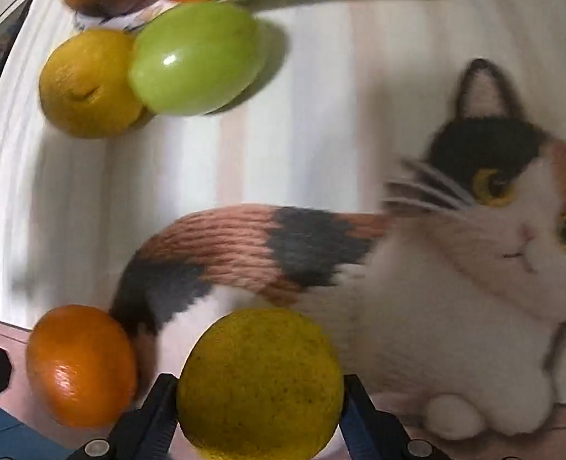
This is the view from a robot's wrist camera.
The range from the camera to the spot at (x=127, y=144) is 7.0 inches.
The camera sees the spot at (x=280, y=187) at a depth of 5.8 inches.
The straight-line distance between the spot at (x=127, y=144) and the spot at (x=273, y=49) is 3.8 inches.
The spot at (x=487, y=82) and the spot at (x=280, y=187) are 4.3 inches apart.
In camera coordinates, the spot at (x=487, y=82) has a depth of 5.0 inches.
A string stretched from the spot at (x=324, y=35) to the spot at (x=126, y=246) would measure 5.9 inches.
